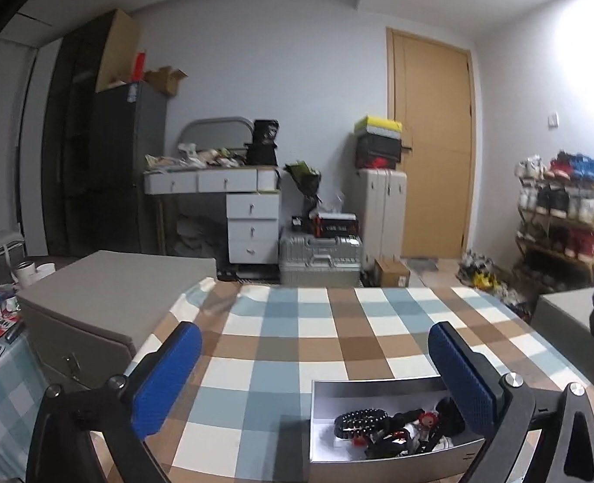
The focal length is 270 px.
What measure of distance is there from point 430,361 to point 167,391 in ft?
1.237

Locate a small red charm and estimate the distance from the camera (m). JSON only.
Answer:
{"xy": [427, 419], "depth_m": 0.205}

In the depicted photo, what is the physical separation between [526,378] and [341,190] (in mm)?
1967

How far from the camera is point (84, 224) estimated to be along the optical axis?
1671 mm

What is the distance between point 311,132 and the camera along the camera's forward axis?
1994mm

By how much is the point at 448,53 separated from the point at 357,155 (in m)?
1.511

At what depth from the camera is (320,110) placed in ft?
6.392

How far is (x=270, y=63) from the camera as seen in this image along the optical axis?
1.843 meters

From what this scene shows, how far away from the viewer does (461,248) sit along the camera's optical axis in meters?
2.219

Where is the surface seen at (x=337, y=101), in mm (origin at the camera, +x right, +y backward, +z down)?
(309, -1927, -1129)

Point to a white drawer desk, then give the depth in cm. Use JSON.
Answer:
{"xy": [251, 207], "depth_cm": 168.0}

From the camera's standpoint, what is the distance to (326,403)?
0.773ft

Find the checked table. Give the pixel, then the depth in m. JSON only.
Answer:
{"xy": [314, 333], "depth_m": 0.420}

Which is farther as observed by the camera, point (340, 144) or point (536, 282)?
point (340, 144)

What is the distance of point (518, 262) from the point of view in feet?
4.363

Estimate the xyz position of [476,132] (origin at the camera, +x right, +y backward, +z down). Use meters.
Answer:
(1.654, -1.935, -1.038)

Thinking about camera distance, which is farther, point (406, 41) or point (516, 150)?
point (406, 41)

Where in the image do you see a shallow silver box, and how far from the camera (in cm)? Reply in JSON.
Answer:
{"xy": [383, 467], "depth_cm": 13.8}

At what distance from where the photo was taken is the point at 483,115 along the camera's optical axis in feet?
6.119

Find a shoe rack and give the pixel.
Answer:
(562, 222)

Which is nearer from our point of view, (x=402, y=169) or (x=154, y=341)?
(x=154, y=341)

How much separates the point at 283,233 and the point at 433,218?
4.682 ft

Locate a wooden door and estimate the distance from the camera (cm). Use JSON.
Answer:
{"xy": [436, 147], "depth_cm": 201.0}
